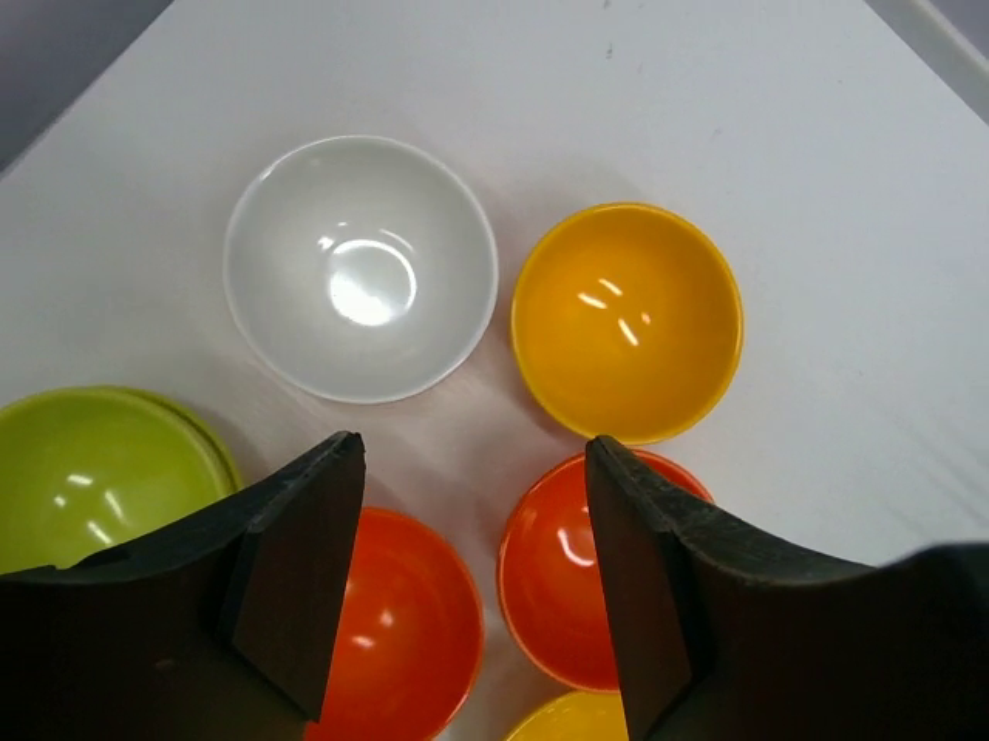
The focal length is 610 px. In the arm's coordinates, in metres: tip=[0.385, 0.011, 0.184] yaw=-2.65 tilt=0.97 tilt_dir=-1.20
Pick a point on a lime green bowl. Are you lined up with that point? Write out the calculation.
Lime green bowl: pixel (93, 471)
Where the gripper would land if lowered vertically: (432, 433)
Error right in the picture ≈ -0.144 m
Error up in the picture ≈ -0.015 m
Picture right, in the arm's axes = (cos(yaw), sin(yaw)) = (cos(-2.65), sin(-2.65)) = (-0.882, -0.472)
Picture up, in the arm's axes = (-sin(yaw), cos(yaw)) = (0.472, -0.882)
Move = error right × picture right + error up × picture up = -0.144 × (-0.882, -0.472) + (-0.015) × (0.472, -0.882) = (0.120, 0.081) m
Target = tip + move = (0.385, 0.011) + (0.120, 0.081) = (0.505, 0.092) m
Length of the move = √(0.120² + 0.081²) = 0.145 m
Lined up (within 0.02 m)? 0.145 ≥ 0.02, so no
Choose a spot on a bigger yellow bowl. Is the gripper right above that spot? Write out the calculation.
Bigger yellow bowl: pixel (580, 718)
Where the gripper would land if lowered vertically: (432, 433)
Error right in the picture ≈ 0.066 m
Error up in the picture ≈ -0.133 m
Picture right, in the arm's axes = (cos(yaw), sin(yaw)) = (cos(-2.65), sin(-2.65)) = (-0.882, -0.472)
Picture up, in the arm's axes = (-sin(yaw), cos(yaw)) = (0.472, -0.882)
Move = error right × picture right + error up × picture up = 0.066 × (-0.882, -0.472) + (-0.133) × (0.472, -0.882) = (-0.121, 0.086) m
Target = tip + move = (0.385, 0.011) + (-0.121, 0.086) = (0.264, 0.097) m
Length of the move = √((-0.121)² + 0.086²) = 0.148 m
Lined up (within 0.02 m)? 0.148 ≥ 0.02, so no
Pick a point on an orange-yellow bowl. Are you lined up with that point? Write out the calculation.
Orange-yellow bowl: pixel (626, 321)
Where the gripper would land if lowered vertically: (432, 433)
Error right in the picture ≈ 0.097 m
Error up in the picture ≈ 0.056 m
Picture right, in the arm's axes = (cos(yaw), sin(yaw)) = (cos(-2.65), sin(-2.65)) = (-0.882, -0.472)
Picture up, in the arm's axes = (-sin(yaw), cos(yaw)) = (0.472, -0.882)
Move = error right × picture right + error up × picture up = 0.097 × (-0.882, -0.472) + 0.056 × (0.472, -0.882) = (-0.059, -0.095) m
Target = tip + move = (0.385, 0.011) + (-0.059, -0.095) = (0.326, -0.084) m
Length of the move = √((-0.059)² + (-0.095)²) = 0.112 m
Lined up (within 0.02 m)? 0.112 ≥ 0.02, so no
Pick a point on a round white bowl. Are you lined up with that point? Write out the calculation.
Round white bowl: pixel (362, 266)
Where the gripper would land if lowered vertically: (432, 433)
Error right in the picture ≈ -0.035 m
Error up in the picture ≈ 0.083 m
Picture right, in the arm's axes = (cos(yaw), sin(yaw)) = (cos(-2.65), sin(-2.65)) = (-0.882, -0.472)
Picture up, in the arm's axes = (-sin(yaw), cos(yaw)) = (0.472, -0.882)
Move = error right × picture right + error up × picture up = -0.035 × (-0.882, -0.472) + 0.083 × (0.472, -0.882) = (0.070, -0.057) m
Target = tip + move = (0.385, 0.011) + (0.070, -0.057) = (0.455, -0.046) m
Length of the move = √(0.070² + (-0.057)²) = 0.090 m
Lined up (within 0.02 m)? 0.090 ≥ 0.02, so no
